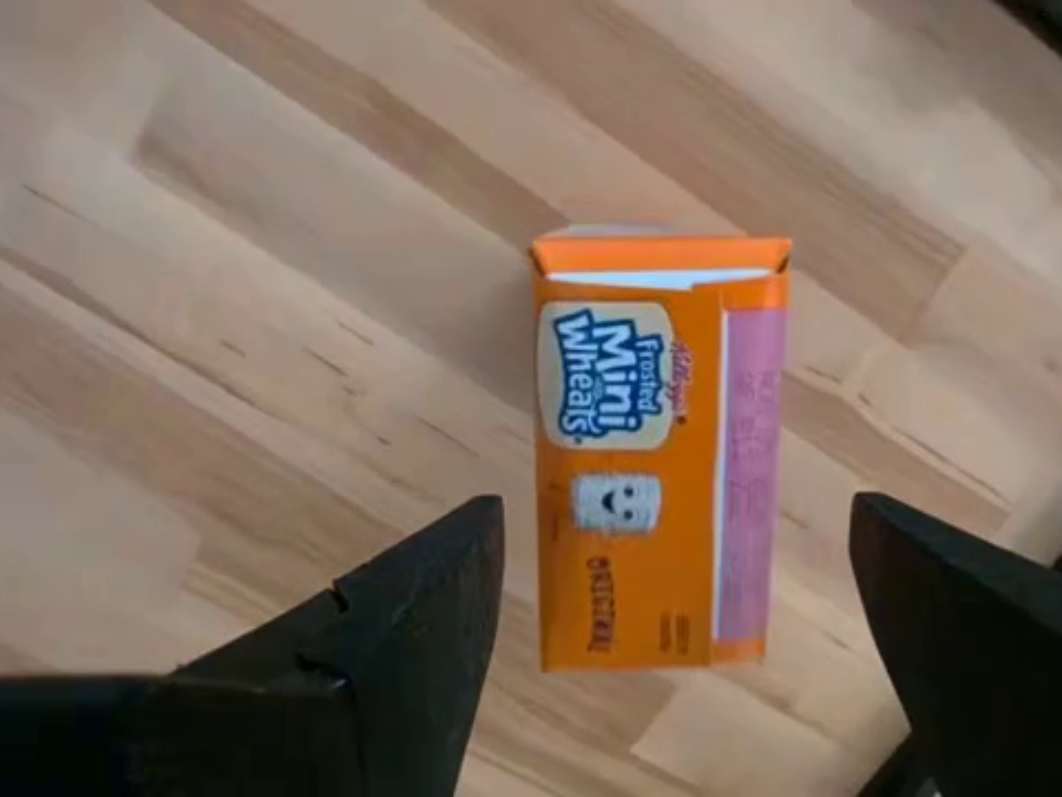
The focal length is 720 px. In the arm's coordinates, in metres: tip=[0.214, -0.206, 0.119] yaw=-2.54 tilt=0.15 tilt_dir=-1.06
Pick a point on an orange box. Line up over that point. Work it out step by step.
Orange box: at (656, 452)
Where the gripper would land: (685, 510)
Error right in the picture: about -0.005 m
Error up in the picture: about 0.009 m
Picture right, in the arm's axes = (cos(yaw), sin(yaw)) = (cos(-2.54), sin(-2.54)) = (-0.824, -0.566)
Picture up, in the arm's axes = (-sin(yaw), cos(yaw)) = (0.566, -0.824)
Move = error right * picture right + error up * picture up = -0.005 * (-0.824, -0.566) + 0.009 * (0.566, -0.824) = (0.009, -0.005) m
Goal = tip + move = (0.214, -0.206) + (0.009, -0.005) = (0.223, -0.211) m
Length of the move = sqrt(0.009^2 + (-0.005)^2) = 0.010 m
Already lined up (within 0.02 m)? 0.010 < 0.02, so yes
